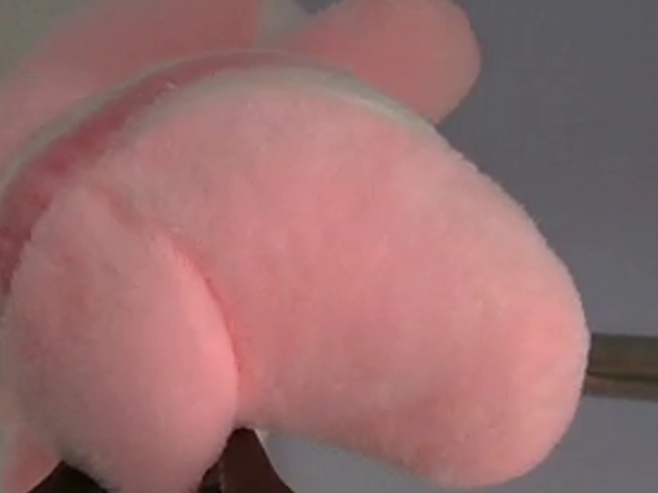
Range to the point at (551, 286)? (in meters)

About 0.122 m from the camera.

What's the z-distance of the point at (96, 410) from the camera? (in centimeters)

Its depth is about 10.3 cm.

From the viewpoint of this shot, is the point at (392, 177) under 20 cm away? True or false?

True.

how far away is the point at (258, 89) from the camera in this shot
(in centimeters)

About 11.3 cm.

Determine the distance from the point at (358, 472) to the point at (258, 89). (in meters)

Estimated: 0.434 m.

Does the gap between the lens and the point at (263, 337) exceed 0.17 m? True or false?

False.

